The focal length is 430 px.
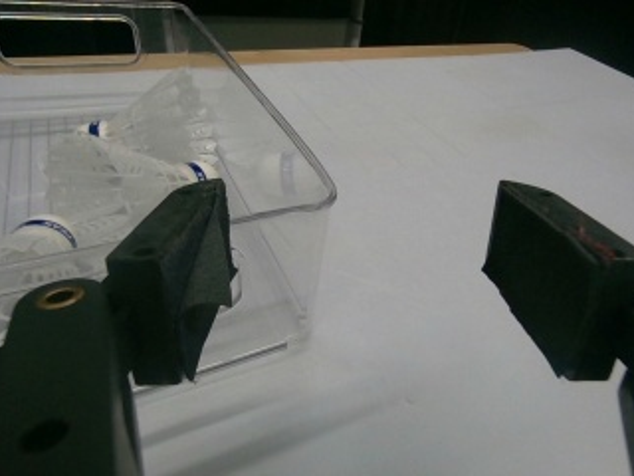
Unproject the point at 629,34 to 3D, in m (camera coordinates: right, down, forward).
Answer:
(0.653, -0.425, 0.859)

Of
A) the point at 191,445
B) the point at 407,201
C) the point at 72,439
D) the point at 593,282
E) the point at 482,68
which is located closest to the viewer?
the point at 72,439

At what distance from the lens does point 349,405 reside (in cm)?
17.4

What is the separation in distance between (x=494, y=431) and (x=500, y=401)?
0.049 ft

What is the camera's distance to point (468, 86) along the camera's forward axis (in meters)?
0.476

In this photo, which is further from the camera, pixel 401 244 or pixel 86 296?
pixel 401 244

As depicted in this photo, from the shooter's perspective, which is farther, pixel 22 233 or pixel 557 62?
pixel 557 62

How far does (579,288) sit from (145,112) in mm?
244

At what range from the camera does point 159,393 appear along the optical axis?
0.557 feet

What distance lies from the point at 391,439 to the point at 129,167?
0.166 meters

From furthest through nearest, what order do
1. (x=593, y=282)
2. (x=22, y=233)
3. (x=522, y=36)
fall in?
(x=522, y=36) > (x=22, y=233) > (x=593, y=282)

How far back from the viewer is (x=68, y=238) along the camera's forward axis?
188 mm

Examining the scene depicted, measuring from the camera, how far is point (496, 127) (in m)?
0.398

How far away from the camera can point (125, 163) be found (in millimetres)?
205

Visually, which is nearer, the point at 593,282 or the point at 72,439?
the point at 72,439

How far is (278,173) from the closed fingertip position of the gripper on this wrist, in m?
0.102

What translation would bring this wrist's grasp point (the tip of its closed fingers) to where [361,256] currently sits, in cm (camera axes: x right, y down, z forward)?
(1.5, 1.5, 13.6)

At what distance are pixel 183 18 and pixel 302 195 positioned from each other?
205 millimetres

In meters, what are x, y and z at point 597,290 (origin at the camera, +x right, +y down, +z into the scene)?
(0.049, 0.009, 0.072)

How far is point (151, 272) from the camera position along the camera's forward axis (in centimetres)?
7.5

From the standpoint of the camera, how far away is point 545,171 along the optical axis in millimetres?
344

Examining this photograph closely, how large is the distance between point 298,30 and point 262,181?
168.4 cm

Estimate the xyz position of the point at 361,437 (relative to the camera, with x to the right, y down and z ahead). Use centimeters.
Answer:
(1.7, 7.6, 16.4)

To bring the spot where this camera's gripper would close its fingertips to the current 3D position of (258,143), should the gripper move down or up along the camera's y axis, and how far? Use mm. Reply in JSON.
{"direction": "up", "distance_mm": 43}

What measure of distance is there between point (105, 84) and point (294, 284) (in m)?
0.313

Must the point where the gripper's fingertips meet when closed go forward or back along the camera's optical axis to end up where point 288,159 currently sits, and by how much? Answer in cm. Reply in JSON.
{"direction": "forward", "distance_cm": 7.9}

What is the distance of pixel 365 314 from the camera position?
0.691 feet
